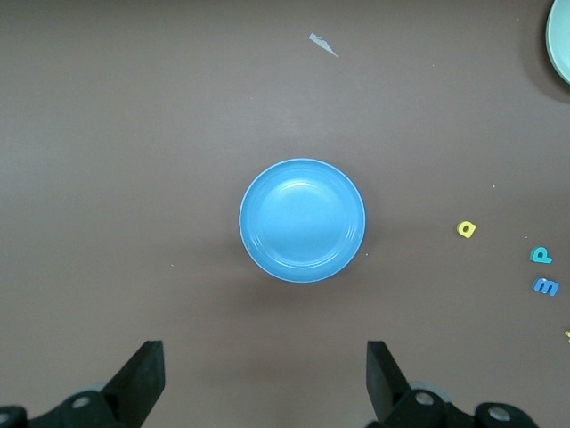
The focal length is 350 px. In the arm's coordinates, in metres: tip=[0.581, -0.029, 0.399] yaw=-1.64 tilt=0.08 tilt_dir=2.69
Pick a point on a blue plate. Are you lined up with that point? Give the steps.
Blue plate: pixel (302, 221)
Going straight down, the gripper lands at: (289, 215)
Error right in the picture ≈ 0.021 m
Error up in the picture ≈ -0.011 m
Picture right, in the arm's axes = (cos(yaw), sin(yaw)) = (cos(-1.64), sin(-1.64)) = (-0.069, -0.998)
Picture up, in the arm's axes = (-sin(yaw), cos(yaw)) = (0.998, -0.069)
Move = error right × picture right + error up × picture up = 0.021 × (-0.069, -0.998) + (-0.011) × (0.998, -0.069) = (-0.012, -0.020) m
Goal = tip + move = (0.581, -0.029) + (-0.012, -0.020) = (0.569, -0.049) m
Length of the move = √((-0.012)² + (-0.020)²) = 0.023 m
Lined up (within 0.02 m)? 0.023 ≥ 0.02, so no
